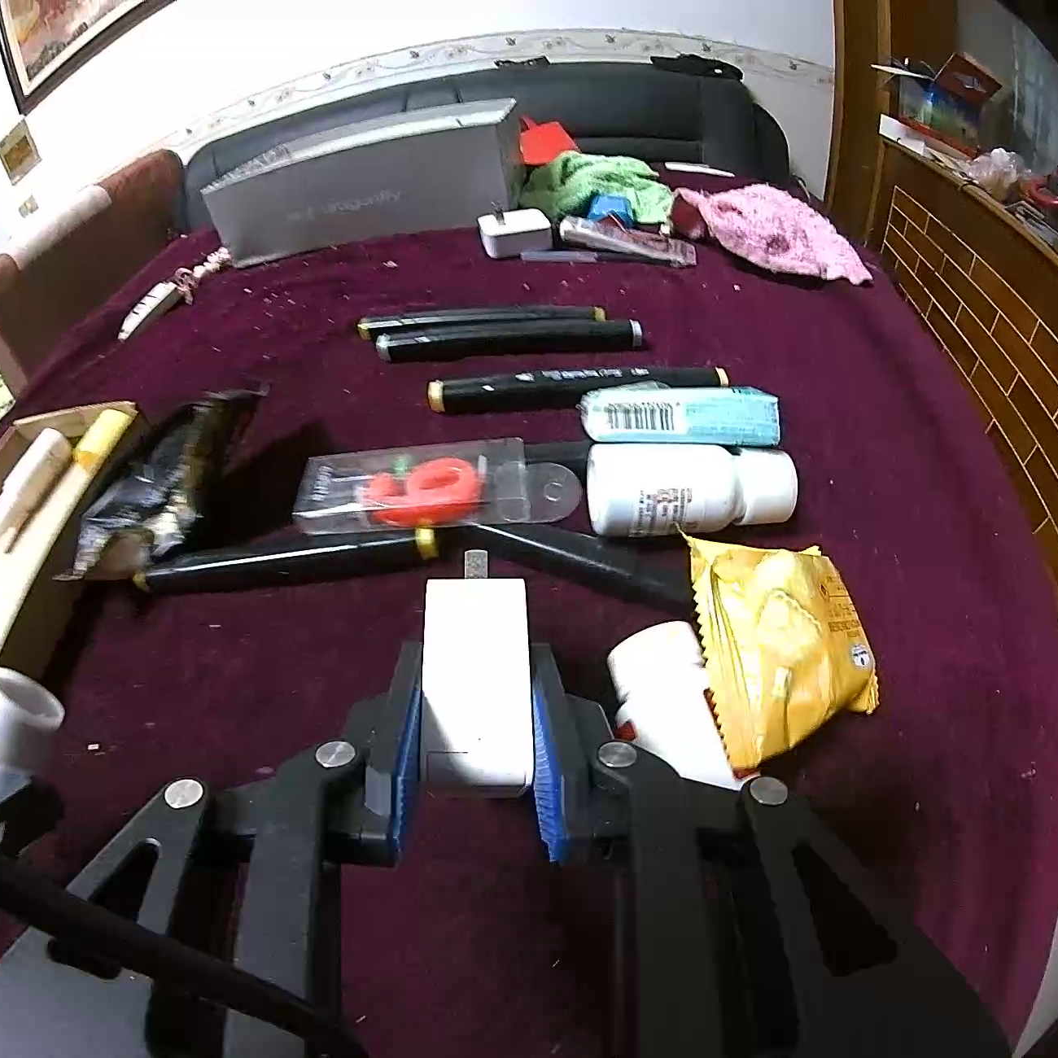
In this picture, how far from the camera is the white rectangular charger plug (inches)? Roughly is fine. Digits only. 4
How wide is the white rectangular charger plug where the fingers would close on it (inches)? Roughly is fine. Digits only. 1
